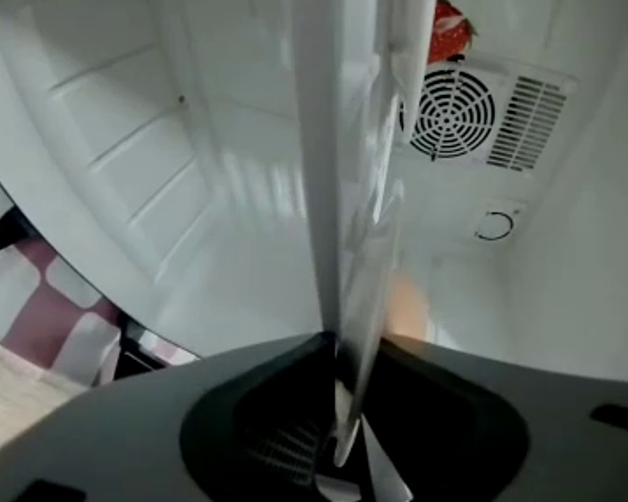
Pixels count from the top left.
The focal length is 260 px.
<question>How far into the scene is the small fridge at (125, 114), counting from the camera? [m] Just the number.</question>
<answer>0.174</answer>
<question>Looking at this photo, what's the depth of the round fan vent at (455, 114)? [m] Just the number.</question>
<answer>0.169</answer>
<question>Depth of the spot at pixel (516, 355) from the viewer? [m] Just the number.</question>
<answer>0.213</answer>
